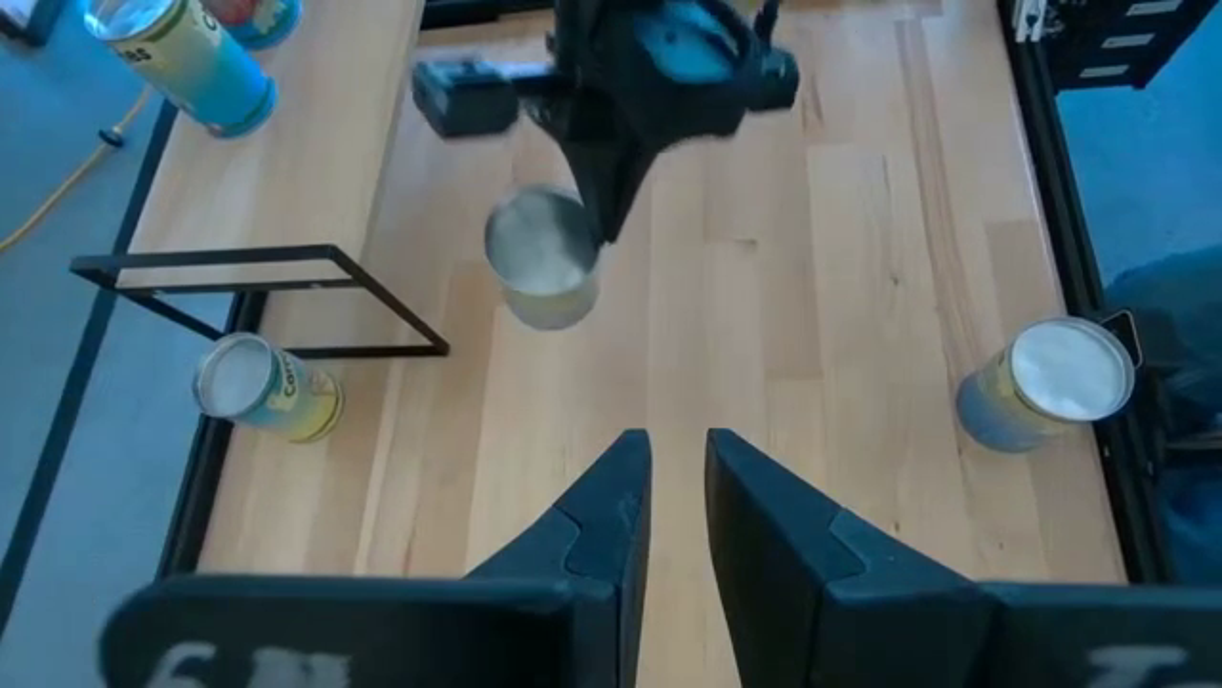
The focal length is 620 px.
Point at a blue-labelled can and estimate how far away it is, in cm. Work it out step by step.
Pixel: (256, 388)
Edge pixels: (258, 426), (281, 351)
Size in the image = √((281 − 258)² + (426 − 351)²) = 78 px
True size ≈ 6.1 cm
Distance from the camera = focal length × true size / size in the image = 620 × 6.1 / 78 = 48.5 cm
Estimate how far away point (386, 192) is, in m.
0.633
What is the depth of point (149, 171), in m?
1.872
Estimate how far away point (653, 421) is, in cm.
50.4
